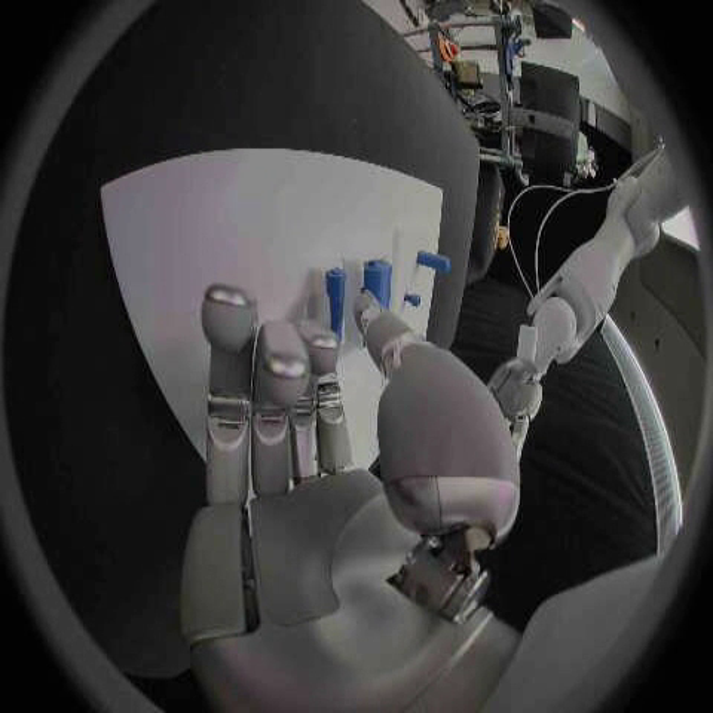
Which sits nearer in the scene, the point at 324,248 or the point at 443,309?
the point at 324,248

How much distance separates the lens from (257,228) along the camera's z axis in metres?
0.10

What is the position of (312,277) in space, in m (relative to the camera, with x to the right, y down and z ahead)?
(-0.027, -0.045, 0.137)

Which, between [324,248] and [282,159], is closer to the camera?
[282,159]

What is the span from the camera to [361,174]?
0.14 meters

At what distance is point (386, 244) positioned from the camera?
18.8 cm

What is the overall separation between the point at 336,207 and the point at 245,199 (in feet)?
0.22

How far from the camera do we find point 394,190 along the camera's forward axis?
0.17 metres

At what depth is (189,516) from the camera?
114 millimetres

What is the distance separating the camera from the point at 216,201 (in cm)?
7.5

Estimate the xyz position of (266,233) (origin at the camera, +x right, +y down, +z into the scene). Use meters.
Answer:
(-0.049, -0.057, 0.102)

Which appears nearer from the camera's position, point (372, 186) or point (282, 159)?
point (282, 159)

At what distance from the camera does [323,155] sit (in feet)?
0.36

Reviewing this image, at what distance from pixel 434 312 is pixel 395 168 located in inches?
11.39

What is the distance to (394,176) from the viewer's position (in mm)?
165

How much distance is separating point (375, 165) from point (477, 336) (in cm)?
166.7

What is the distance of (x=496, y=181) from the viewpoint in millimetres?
872

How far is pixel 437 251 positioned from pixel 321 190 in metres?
0.28

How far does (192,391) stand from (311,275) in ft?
0.33

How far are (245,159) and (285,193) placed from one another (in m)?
0.03

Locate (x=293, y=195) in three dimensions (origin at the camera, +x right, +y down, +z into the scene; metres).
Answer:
(-0.035, -0.079, 0.106)

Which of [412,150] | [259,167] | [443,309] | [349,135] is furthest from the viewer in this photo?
[443,309]

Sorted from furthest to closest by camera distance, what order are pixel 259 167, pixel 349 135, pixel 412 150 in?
pixel 412 150
pixel 349 135
pixel 259 167
